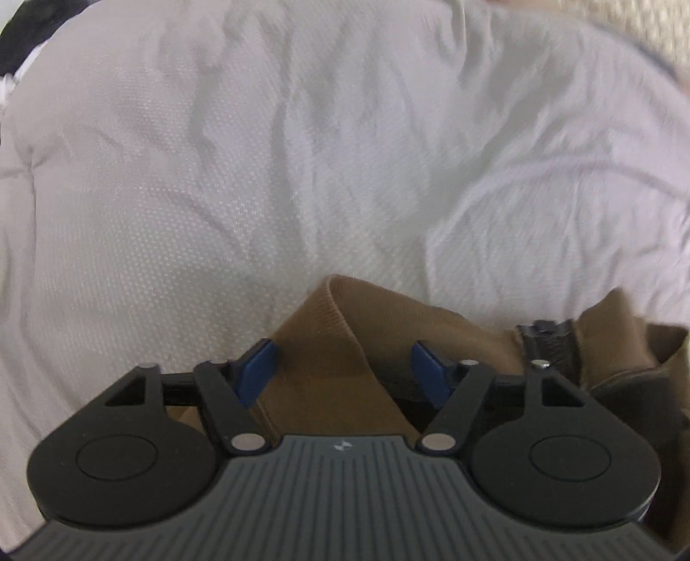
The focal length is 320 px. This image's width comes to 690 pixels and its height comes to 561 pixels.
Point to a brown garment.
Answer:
[341, 371]

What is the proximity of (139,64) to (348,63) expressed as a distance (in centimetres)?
26.2

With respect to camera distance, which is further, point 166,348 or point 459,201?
point 459,201

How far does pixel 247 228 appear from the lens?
0.288 meters

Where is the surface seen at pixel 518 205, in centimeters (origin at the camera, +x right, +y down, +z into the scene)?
(17.4, -7.2, 29.6)

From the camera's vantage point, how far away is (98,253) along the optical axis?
26.6 centimetres

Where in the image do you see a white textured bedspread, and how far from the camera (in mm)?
(216,194), 292 mm

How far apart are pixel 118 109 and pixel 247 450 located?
16.44 inches

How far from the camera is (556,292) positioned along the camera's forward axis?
26.4cm

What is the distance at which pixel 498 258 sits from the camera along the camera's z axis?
0.279m

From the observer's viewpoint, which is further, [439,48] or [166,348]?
[439,48]

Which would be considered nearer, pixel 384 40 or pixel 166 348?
pixel 166 348

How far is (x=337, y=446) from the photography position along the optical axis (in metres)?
0.062

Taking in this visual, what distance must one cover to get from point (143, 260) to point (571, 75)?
1.713ft

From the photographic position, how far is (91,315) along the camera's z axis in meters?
0.244

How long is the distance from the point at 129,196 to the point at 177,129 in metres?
0.089

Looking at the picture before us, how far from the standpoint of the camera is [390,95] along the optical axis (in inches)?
12.05

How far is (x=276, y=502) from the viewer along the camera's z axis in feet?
0.153

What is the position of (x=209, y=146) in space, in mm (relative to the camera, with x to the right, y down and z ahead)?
(-141, -133, 301)
